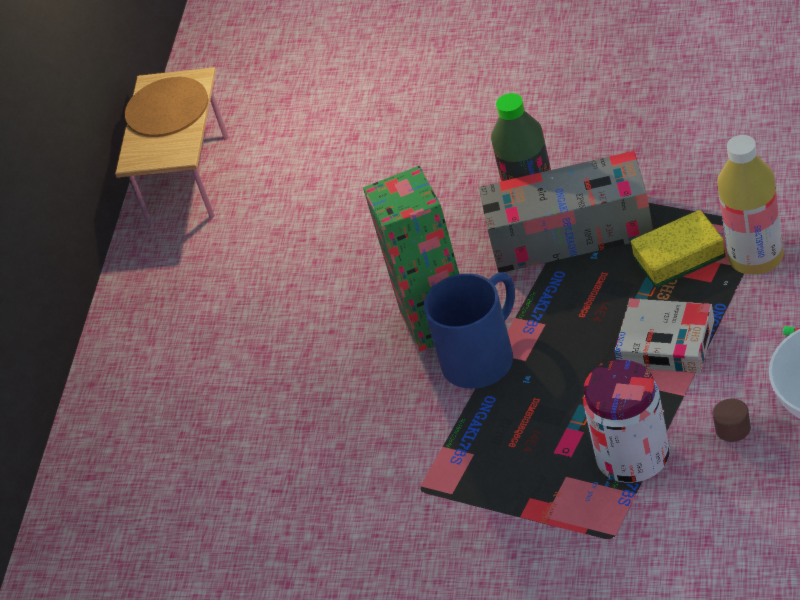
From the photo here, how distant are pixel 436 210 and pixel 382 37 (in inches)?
22.77

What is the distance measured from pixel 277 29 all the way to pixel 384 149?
301 mm

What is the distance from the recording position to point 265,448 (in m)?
2.45

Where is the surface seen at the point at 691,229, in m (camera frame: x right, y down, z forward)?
(0.321, -0.078, 2.499)

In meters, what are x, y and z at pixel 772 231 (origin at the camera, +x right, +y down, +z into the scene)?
(0.401, -0.074, 2.439)

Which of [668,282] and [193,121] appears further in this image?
[193,121]

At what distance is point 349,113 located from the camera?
9.193 ft

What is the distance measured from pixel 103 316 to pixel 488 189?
1.563 ft

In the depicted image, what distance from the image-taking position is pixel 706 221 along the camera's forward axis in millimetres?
2503

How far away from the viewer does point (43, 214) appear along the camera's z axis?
253.4cm

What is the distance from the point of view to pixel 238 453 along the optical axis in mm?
2451

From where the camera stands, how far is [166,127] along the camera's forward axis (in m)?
2.69

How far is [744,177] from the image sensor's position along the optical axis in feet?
7.83

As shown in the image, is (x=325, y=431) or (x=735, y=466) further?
(x=325, y=431)

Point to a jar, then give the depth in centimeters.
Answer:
(626, 421), 224.1 centimeters

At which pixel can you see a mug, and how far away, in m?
[471,328], 2.378 m

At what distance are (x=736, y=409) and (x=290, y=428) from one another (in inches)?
19.12

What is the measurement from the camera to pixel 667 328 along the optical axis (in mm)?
2410

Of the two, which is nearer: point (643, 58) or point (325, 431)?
point (325, 431)
